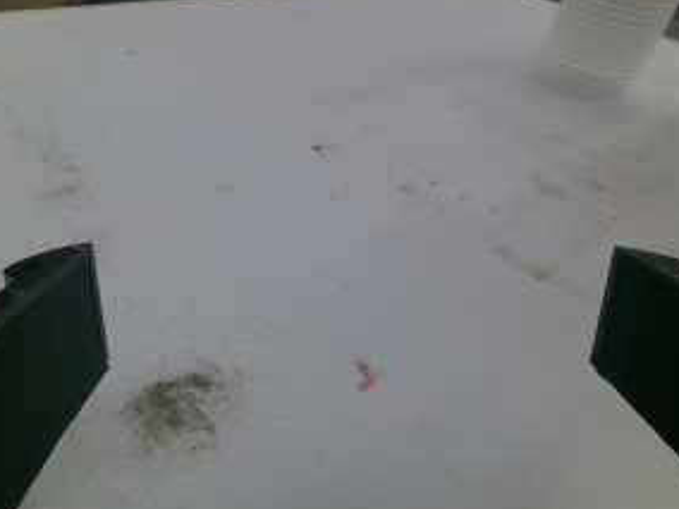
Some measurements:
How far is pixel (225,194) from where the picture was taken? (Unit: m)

0.217 m

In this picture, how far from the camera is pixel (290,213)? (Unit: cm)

21.5 cm

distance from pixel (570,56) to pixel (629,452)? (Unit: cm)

30.6 cm

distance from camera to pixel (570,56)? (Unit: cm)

37.4 cm

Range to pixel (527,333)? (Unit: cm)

18.3 cm

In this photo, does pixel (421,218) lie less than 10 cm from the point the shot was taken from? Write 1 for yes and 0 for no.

0

